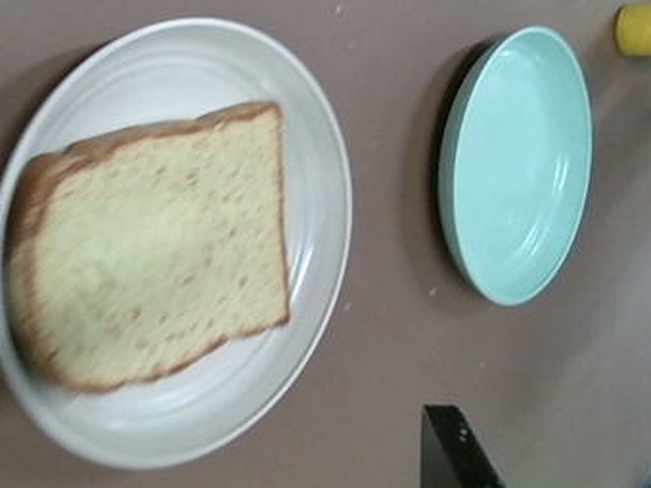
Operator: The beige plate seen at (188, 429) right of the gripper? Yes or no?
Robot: no
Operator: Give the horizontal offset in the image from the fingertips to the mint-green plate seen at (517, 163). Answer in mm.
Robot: Close to 210 millimetres right.
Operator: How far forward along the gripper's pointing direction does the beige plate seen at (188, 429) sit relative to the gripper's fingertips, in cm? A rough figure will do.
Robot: The beige plate seen at (188, 429): 18 centimetres.
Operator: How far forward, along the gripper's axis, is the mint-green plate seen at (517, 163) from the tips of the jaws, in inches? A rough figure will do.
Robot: That'd be 16 inches.
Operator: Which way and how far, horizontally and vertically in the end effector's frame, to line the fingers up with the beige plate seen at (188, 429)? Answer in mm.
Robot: The gripper should go 20 millimetres left and 92 millimetres down.
